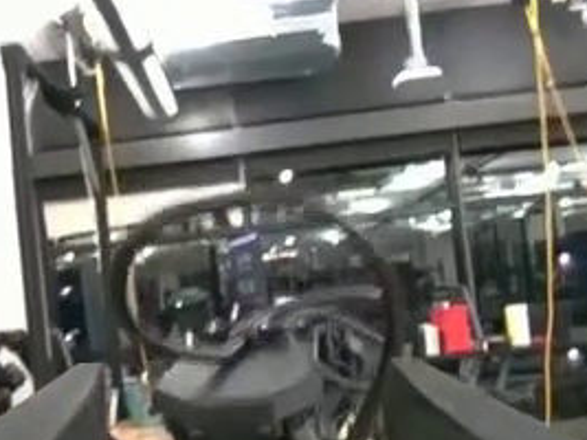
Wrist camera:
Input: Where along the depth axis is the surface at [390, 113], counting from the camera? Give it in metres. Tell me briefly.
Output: Close to 4.72 m.
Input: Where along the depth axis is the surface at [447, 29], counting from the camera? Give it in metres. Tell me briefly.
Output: Close to 4.70 m.
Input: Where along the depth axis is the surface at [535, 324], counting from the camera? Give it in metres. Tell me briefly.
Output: Close to 4.07 m.
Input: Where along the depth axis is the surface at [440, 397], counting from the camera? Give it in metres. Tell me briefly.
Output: Close to 0.10 m.
